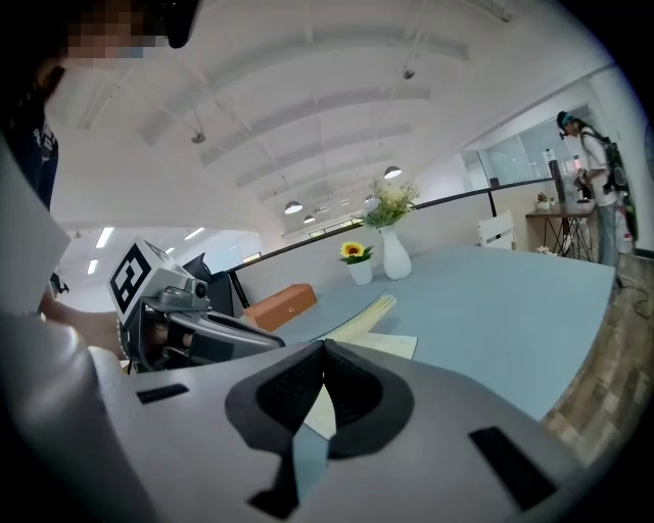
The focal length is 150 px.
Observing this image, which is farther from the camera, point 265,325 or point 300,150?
point 300,150

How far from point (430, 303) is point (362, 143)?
491.0 cm

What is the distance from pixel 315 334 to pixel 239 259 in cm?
558.0

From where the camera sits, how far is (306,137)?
306.2 centimetres

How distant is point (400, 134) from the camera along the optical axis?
3.431 m

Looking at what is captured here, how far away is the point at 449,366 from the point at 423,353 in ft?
0.155

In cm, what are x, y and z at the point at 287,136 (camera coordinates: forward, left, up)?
(286.5, 88.2, 293.8)

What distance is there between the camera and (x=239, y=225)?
412.0 centimetres

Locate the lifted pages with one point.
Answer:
[371,312]

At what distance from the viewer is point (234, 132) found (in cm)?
219.9

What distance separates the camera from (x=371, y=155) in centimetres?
422.2

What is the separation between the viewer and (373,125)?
3.027 meters

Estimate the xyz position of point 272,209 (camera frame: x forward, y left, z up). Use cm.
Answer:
(523.1, 195.3, 198.6)

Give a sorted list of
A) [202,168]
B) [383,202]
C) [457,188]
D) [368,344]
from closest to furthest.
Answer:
[368,344], [383,202], [202,168], [457,188]

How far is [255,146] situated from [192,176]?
1527 millimetres

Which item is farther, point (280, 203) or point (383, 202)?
point (280, 203)

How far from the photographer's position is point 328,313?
47.8 centimetres

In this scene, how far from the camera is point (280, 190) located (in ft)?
15.255
